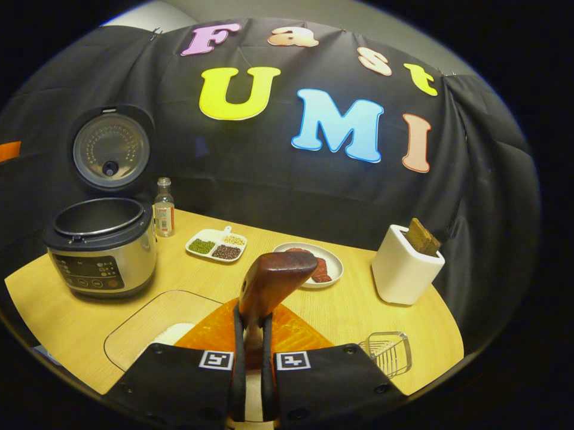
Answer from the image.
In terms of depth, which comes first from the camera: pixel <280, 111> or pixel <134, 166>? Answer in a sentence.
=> Pretty sure it's pixel <134, 166>.
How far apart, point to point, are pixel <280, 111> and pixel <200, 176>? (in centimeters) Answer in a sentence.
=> It comes to 44.9 cm.
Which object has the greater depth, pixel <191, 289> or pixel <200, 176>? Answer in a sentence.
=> Pixel <200, 176> lies farther out.
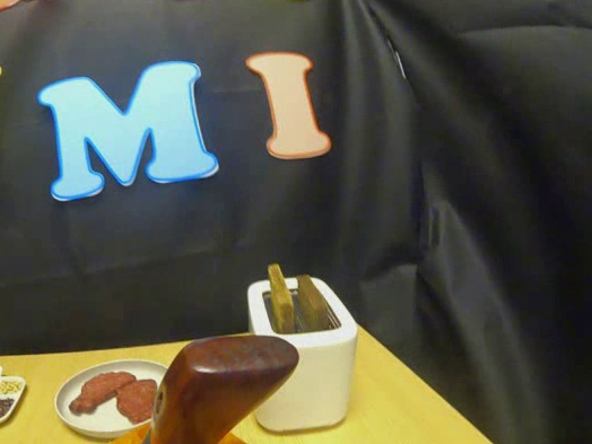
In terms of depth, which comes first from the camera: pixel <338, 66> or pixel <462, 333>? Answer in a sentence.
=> Pretty sure it's pixel <462, 333>.
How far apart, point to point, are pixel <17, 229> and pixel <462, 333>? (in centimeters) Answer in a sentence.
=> It comes to 103.1 cm.
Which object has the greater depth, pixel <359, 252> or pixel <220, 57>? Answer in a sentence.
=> Pixel <359, 252> lies farther out.
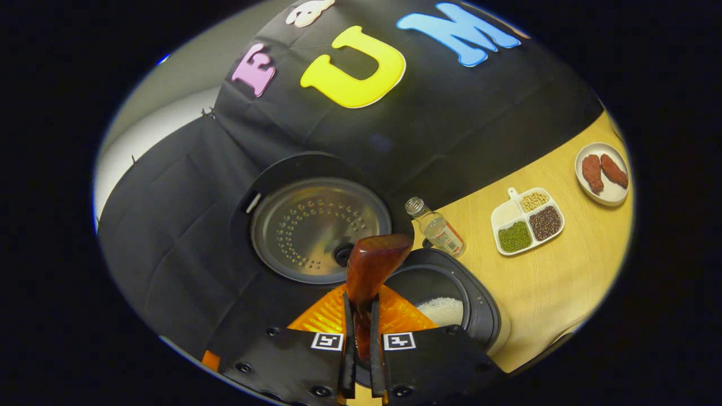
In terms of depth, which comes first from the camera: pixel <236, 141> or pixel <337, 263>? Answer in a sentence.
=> Pretty sure it's pixel <337, 263>.
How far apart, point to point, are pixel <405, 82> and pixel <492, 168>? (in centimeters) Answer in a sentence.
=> It comes to 41.7 cm.
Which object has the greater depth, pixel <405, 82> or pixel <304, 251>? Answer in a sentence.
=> Pixel <405, 82> lies farther out.
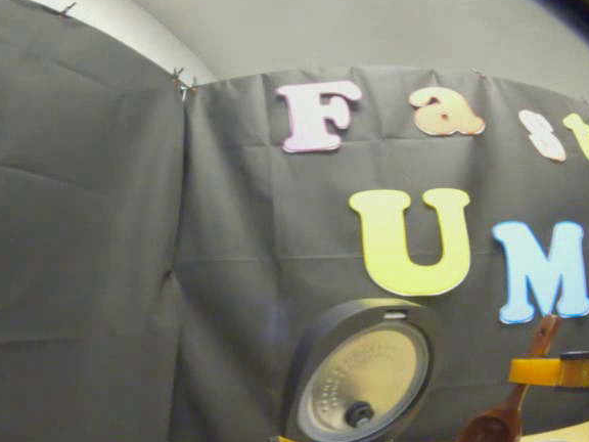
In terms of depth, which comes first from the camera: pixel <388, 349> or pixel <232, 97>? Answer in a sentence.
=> Pretty sure it's pixel <388, 349>.
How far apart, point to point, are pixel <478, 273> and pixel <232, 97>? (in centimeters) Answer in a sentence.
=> It comes to 110.9 cm.
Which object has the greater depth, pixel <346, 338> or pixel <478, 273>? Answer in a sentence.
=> Pixel <478, 273> lies farther out.
